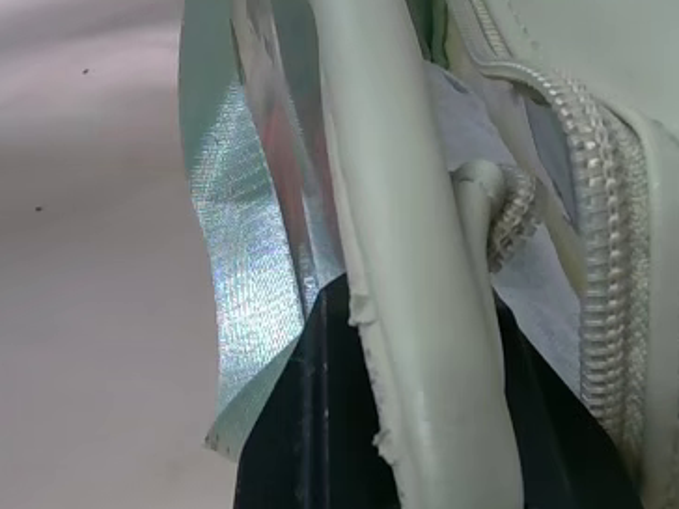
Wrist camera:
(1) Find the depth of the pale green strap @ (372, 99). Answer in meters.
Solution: Roughly 0.066 m.
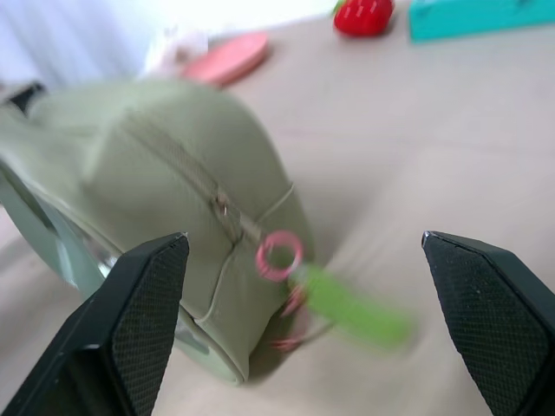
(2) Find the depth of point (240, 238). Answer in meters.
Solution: Roughly 0.160 m.
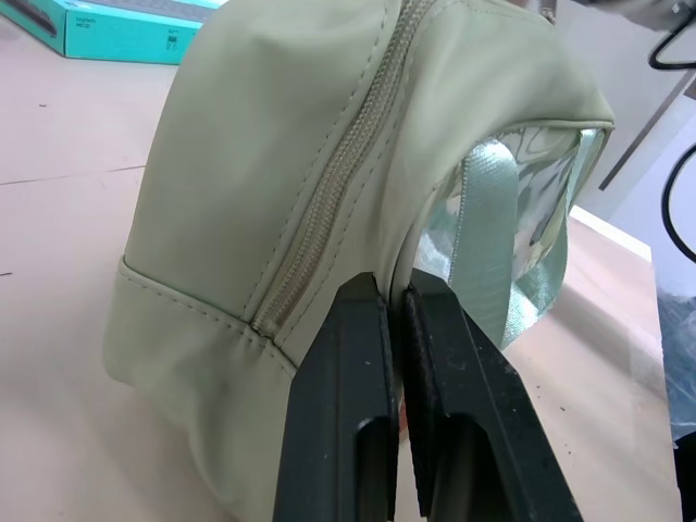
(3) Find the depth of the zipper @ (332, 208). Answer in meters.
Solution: Roughly 0.110 m.
